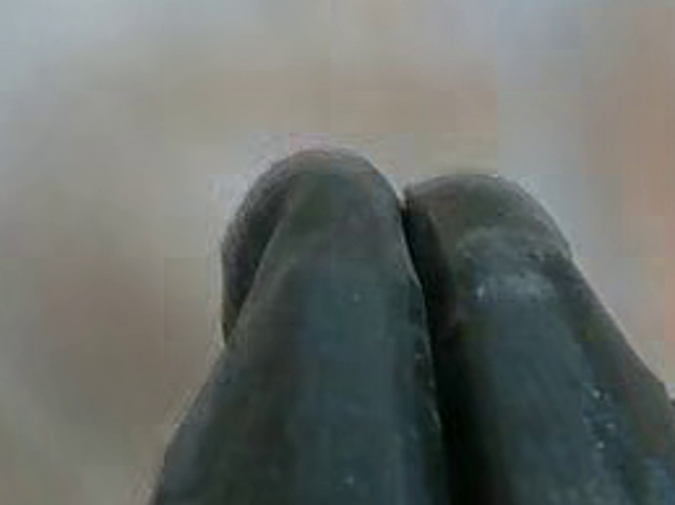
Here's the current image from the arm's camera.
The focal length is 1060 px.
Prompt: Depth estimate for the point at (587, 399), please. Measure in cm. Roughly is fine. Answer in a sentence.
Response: The z-distance from the camera to the point at (587, 399) is 6 centimetres.

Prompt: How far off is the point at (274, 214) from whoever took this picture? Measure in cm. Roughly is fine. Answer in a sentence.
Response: Measured from the camera, the point at (274, 214) is 9 centimetres away.

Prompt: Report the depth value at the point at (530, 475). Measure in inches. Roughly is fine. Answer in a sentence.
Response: Measured from the camera, the point at (530, 475) is 2 inches away.

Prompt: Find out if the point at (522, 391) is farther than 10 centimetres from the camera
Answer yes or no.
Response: no

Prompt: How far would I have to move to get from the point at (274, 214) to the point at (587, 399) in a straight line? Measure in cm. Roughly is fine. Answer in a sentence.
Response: The actual distance between the point at (274, 214) and the point at (587, 399) is close to 4 centimetres.

